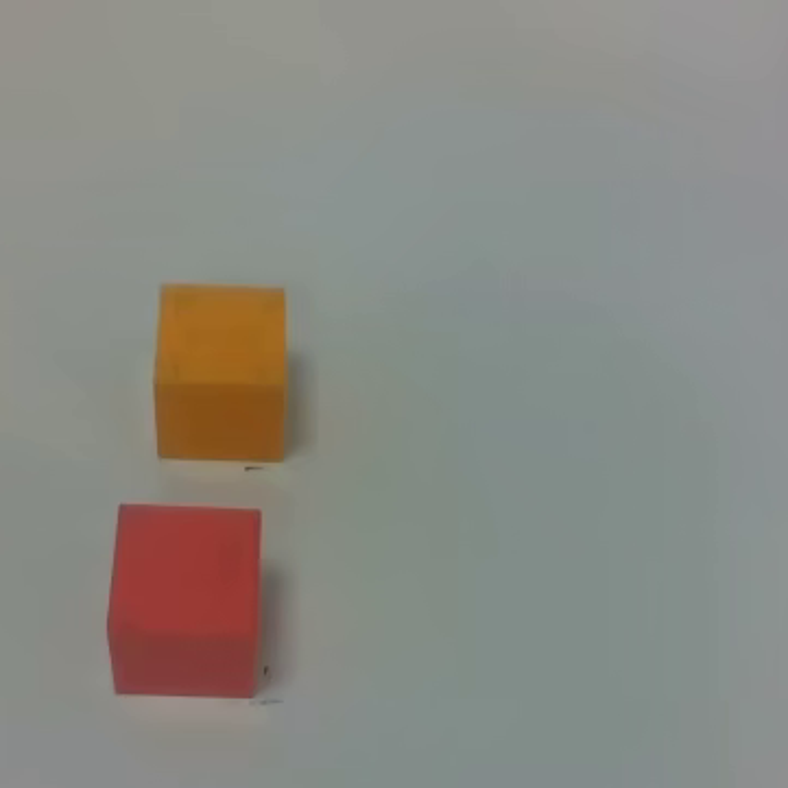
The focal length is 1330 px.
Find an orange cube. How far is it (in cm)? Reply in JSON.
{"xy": [219, 365], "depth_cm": 41.2}
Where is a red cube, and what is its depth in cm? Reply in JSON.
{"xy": [184, 588], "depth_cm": 36.3}
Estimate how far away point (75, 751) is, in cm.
37.7
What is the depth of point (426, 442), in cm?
45.8
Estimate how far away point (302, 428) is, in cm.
45.8
